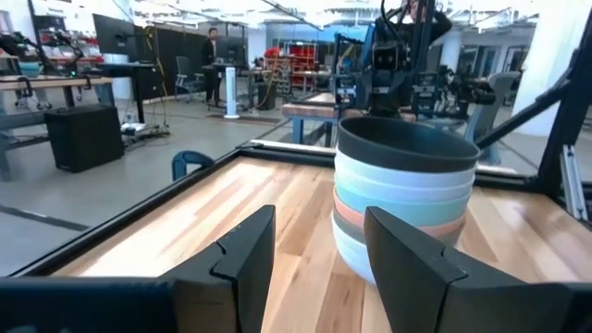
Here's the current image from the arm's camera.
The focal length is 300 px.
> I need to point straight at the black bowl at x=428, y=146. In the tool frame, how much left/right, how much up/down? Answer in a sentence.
The alignment correction needed for the black bowl at x=428, y=146 in the gripper's frame is 15.2 centimetres to the right and 4.5 centimetres down.
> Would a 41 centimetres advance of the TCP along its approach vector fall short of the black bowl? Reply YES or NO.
NO
